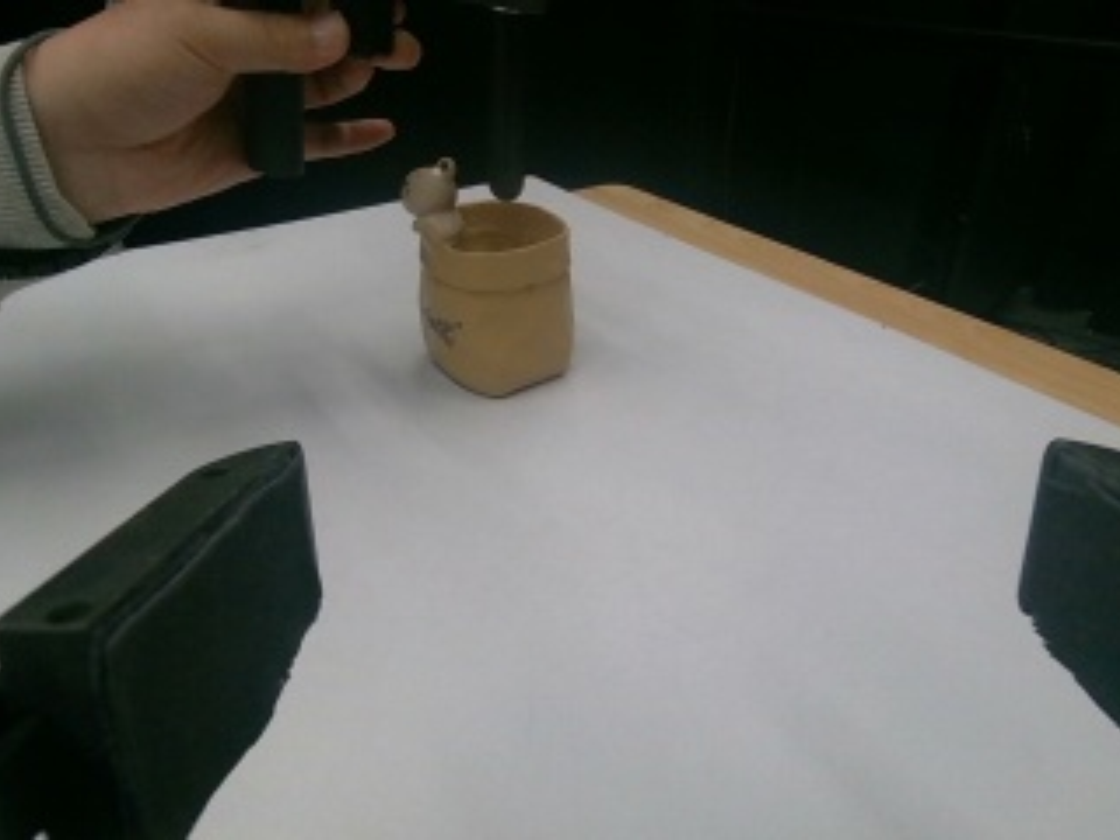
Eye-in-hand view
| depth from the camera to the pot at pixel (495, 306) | 355 millimetres |
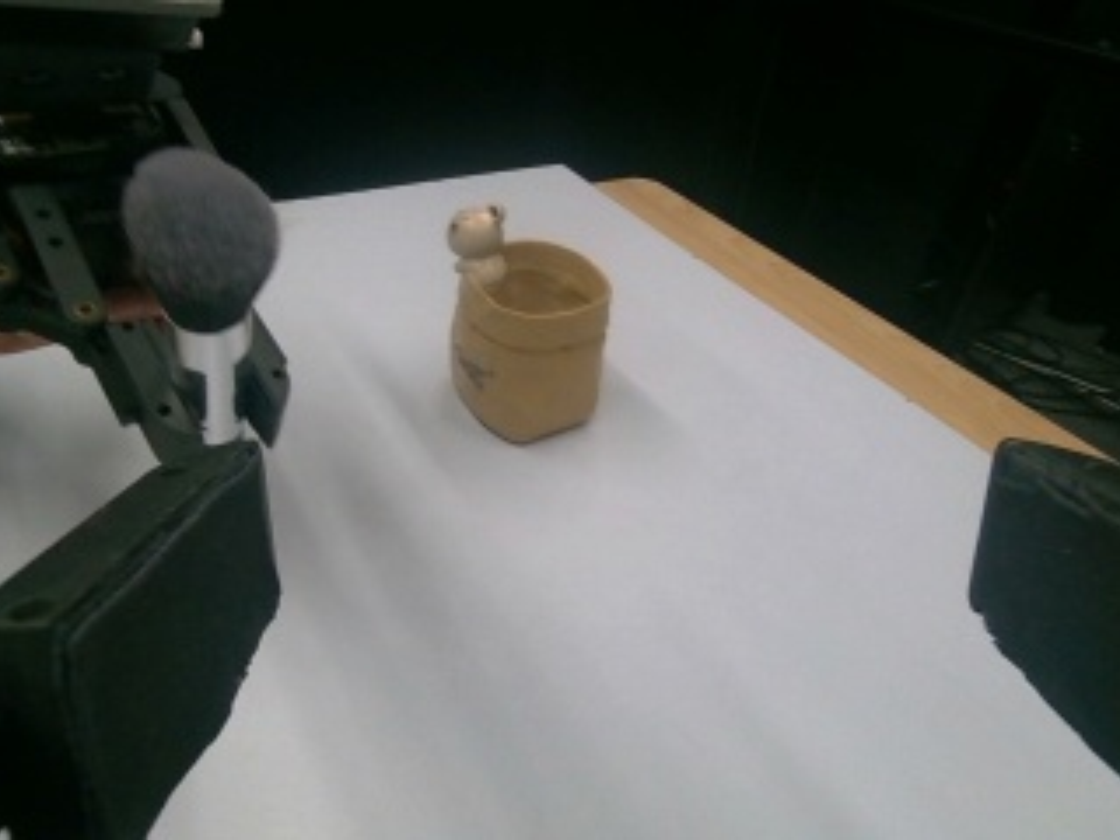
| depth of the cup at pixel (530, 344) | 349 millimetres |
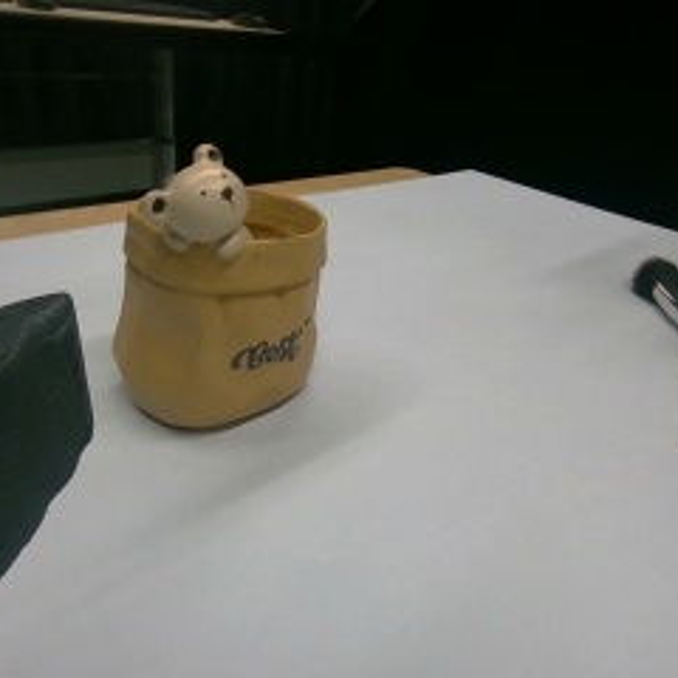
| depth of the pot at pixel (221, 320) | 219 millimetres |
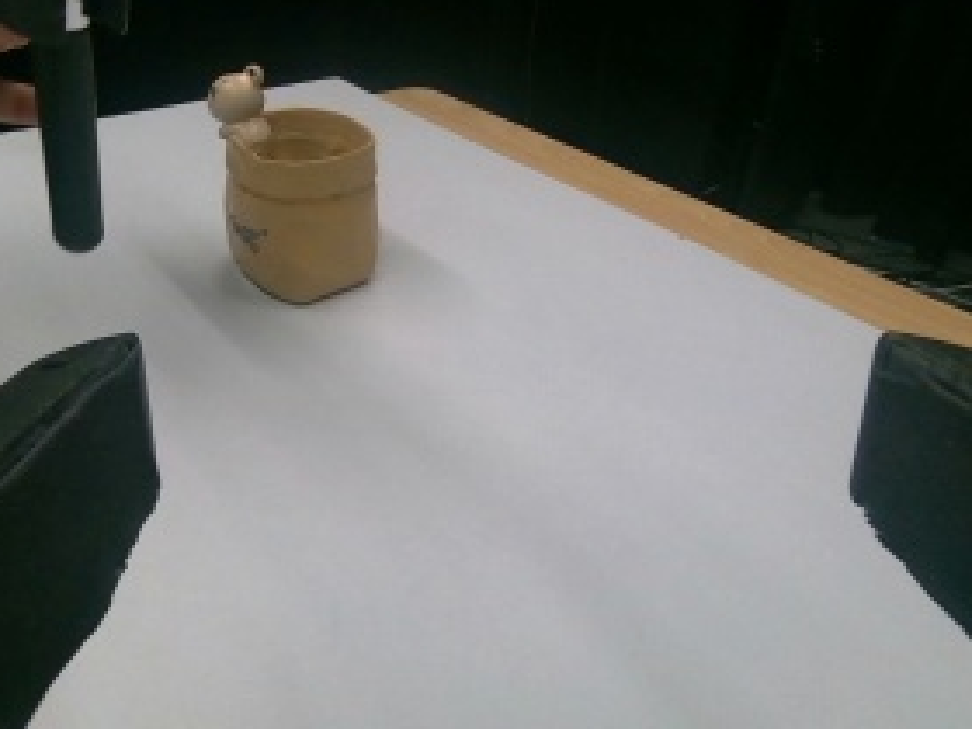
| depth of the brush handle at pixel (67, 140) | 232 millimetres |
